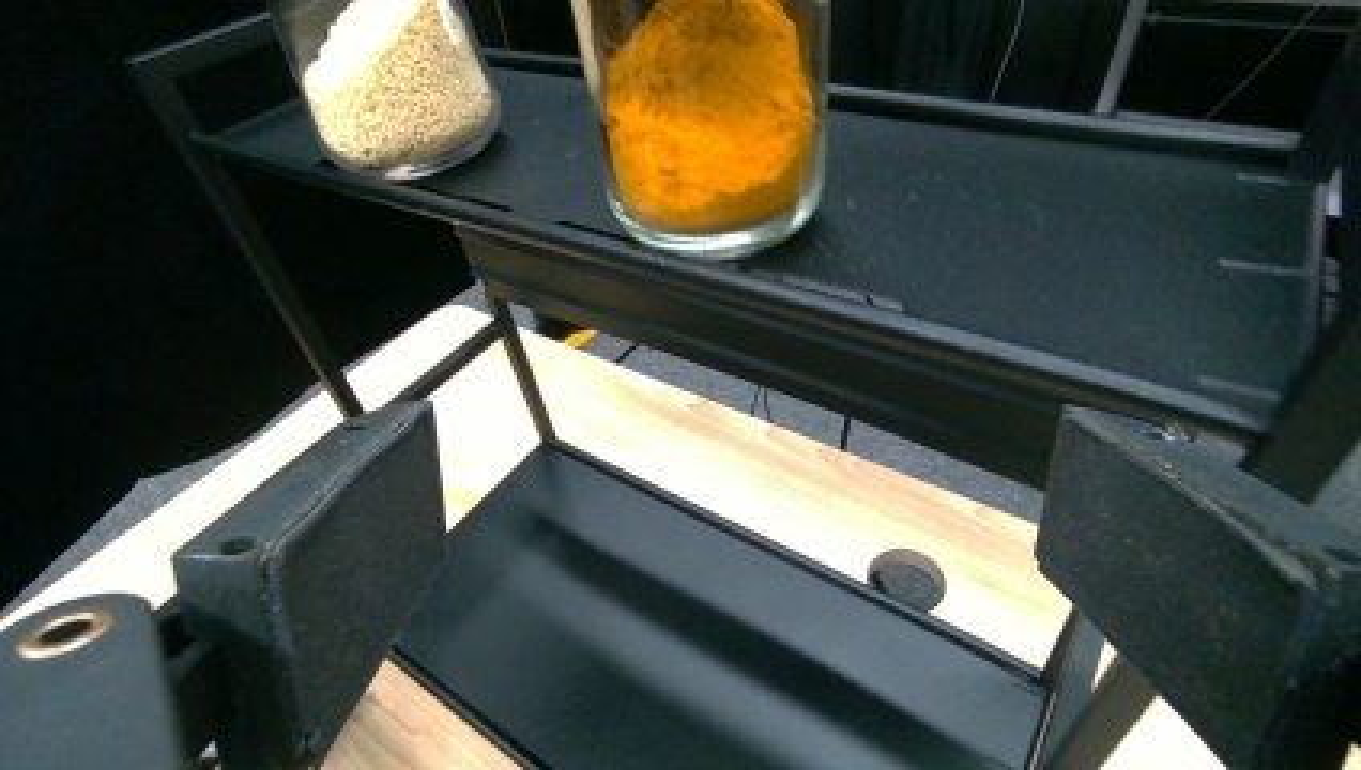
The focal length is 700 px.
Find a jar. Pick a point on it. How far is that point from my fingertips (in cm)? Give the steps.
Where the fingertips would meet: pixel (734, 425), depth ~ 11.2 cm
Jar: pixel (707, 68), depth ~ 14.9 cm
Ahead = object depth - fingertip depth = 14.9 - 11.2 = 3.7 cm
Right of the fingertips ~ -0.3 cm
Down from the fingertips ~ -7.4 cm
Distance = sqrt(ahead**2 + right**2 + down**2) = sqrt(3.7**2 + (-0.3)**2 + (-7.4)**2) = 8.3 cm
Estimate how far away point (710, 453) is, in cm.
52.6
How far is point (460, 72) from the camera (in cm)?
23.3
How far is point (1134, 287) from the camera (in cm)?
15.7
